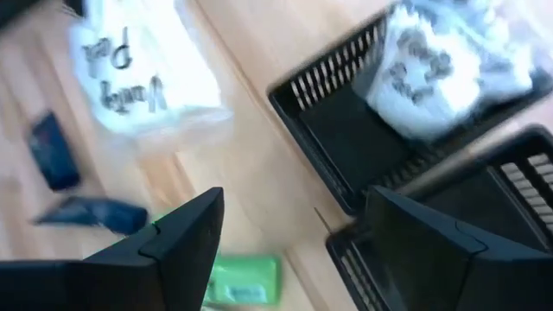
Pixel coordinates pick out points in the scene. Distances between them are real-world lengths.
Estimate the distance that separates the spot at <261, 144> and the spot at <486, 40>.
about 7.1 in
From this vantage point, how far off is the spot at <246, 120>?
about 10.7 in
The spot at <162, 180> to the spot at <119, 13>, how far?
about 6.6 in
